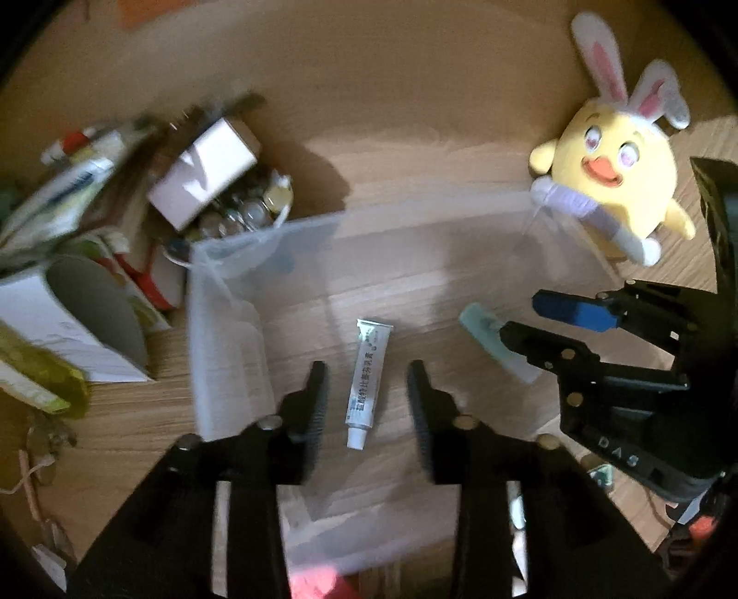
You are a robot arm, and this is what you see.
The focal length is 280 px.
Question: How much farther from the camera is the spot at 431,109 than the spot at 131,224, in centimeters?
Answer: 9.0 centimeters.

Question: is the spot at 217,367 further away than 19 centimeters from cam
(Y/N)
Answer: N.

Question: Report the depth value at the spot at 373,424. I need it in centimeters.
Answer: 16.3 centimeters.

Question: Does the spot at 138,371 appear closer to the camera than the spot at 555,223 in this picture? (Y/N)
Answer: Y.

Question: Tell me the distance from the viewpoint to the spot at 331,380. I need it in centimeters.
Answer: 17.7 centimeters.

